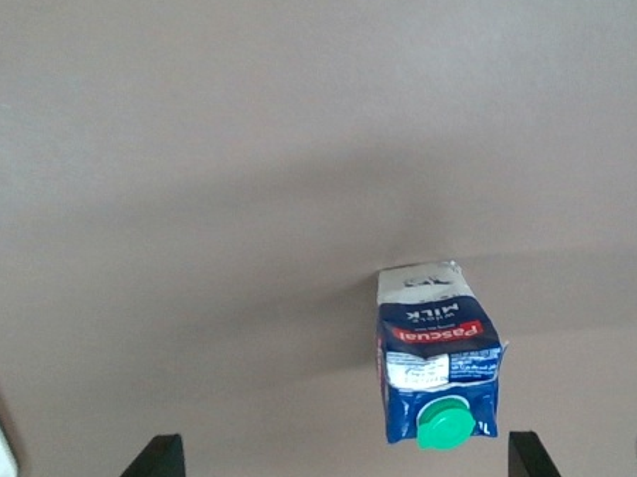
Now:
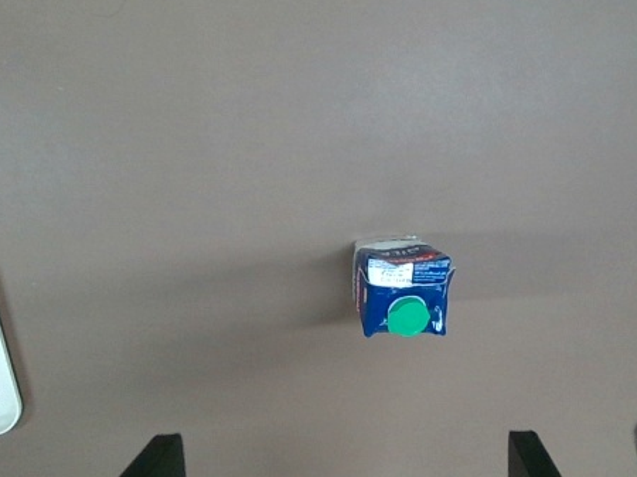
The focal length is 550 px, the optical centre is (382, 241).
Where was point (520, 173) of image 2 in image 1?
[588, 175]
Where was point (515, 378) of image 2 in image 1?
[584, 422]
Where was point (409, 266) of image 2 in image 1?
[444, 361]
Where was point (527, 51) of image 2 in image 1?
[597, 11]
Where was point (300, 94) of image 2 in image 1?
[298, 90]
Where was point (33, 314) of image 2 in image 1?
[15, 368]
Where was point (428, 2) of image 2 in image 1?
out of view
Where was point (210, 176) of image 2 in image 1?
[195, 201]
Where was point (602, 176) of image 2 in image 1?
out of view
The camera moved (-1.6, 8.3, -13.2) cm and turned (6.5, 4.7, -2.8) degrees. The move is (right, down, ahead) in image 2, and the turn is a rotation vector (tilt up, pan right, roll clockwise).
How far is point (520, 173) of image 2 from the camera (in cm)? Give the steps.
Match in image 1: (588, 175)
Lens distortion: small
With the camera's turn undone = (588, 175) rotated by (-6.5, -4.7, 2.8) degrees = (538, 247)
Parallax in y = 247 - 173 = 74 px
Pixels from centre = 247 - 241 = 6 px
Depth = (focal length * move down - pixels from centre * move ahead) / parallax = (550 * 8.3 - 6 * (-13.2)) / 74 = (4565 - (-79.2)) / 74 = 4644.2 / 74 = 62.8 cm
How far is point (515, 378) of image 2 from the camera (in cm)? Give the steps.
Match in image 1: (584, 422)
Lens distortion: small
With the camera's turn undone = (584, 422) rotated by (-6.5, -4.7, 2.8) degrees = (531, 497)
Parallax in y = 497 - 378 = 119 px
Pixels from centre = 497 - 241 = 256 px
Depth = (focal length * move down - pixels from centre * move ahead) / parallax = (550 * 8.3 - 256 * (-13.2)) / 119 = (4565 - (-3379.2)) / 119 = 7944.2 / 119 = 66.8 cm
